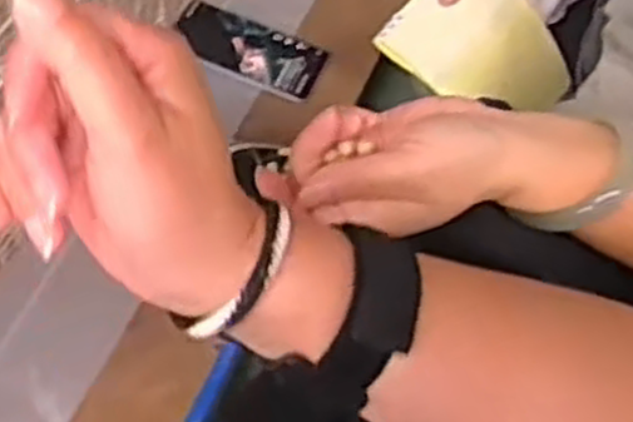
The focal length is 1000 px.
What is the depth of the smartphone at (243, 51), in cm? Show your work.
Opposite edges: (176, 22), (317, 78)
Actual size across the line of sight: about 16.1 cm
Apparent size = sqrt((317 - 176)^2 + (78 - 22)^2) = 152 px
Depth = focal length * actual size / apparent size = 1000 * 16.1 / 152 = 105.9 cm
